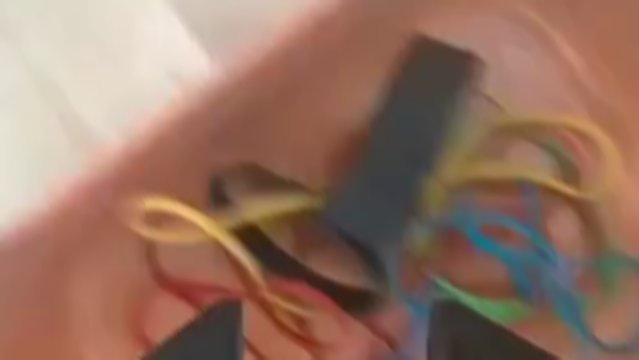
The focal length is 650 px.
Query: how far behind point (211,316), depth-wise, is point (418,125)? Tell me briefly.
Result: Around 8.5 cm, I think.
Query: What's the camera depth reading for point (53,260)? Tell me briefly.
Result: 19.8 cm.
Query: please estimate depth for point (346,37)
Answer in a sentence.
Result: It's about 19.3 cm away.
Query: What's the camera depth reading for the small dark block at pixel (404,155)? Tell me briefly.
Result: Around 17.1 cm.
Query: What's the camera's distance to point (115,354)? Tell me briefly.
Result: Depth: 21.2 cm.
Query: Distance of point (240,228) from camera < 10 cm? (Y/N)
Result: N
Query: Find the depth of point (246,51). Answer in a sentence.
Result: It's about 20.2 cm away.
